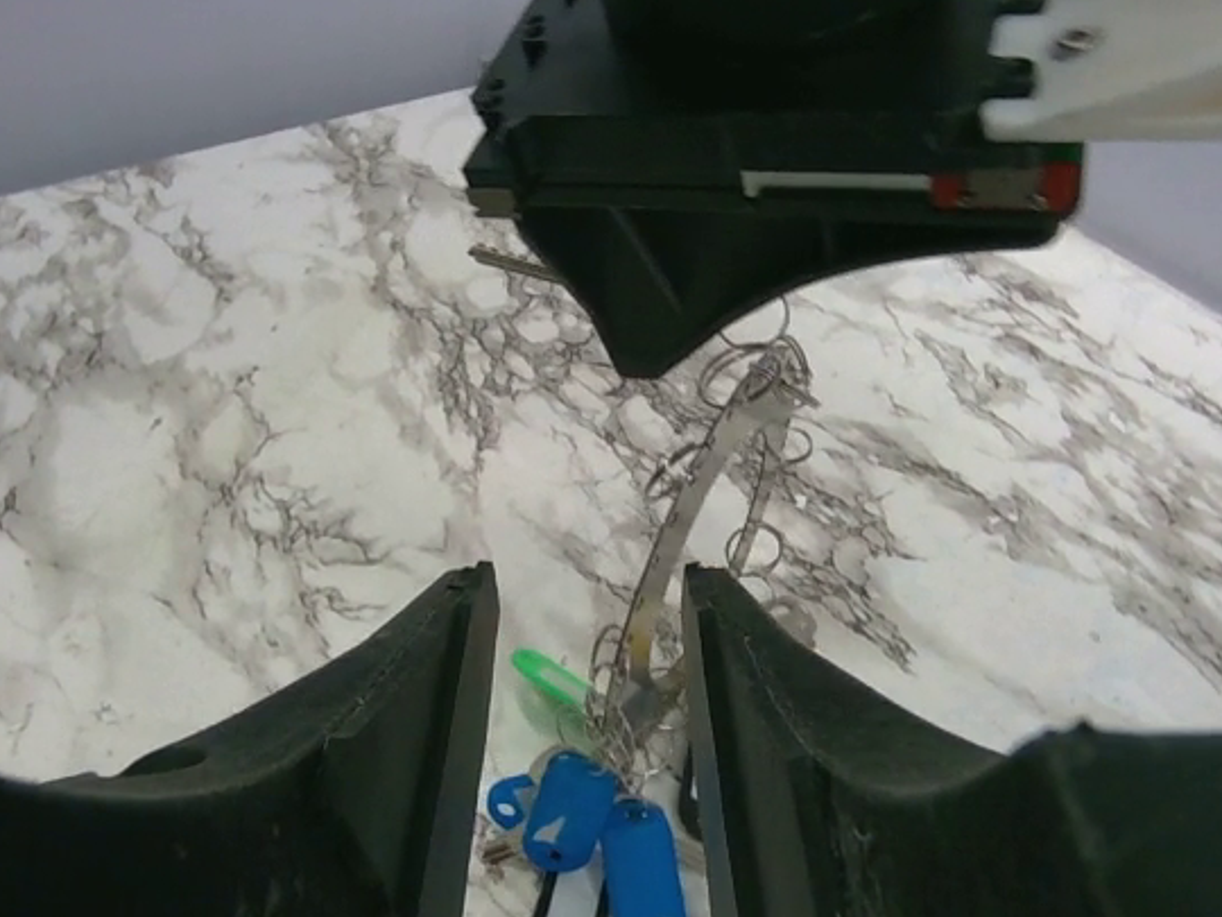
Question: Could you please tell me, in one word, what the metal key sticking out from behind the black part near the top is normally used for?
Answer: Unlocking

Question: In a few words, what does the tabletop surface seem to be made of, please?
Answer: White marble or a marble-effect material

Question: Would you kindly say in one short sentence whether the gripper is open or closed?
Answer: The gripper is open.

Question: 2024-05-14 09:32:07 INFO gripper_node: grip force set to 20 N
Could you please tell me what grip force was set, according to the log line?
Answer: 20 N

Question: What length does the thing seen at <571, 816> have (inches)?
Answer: 1.4 inches.

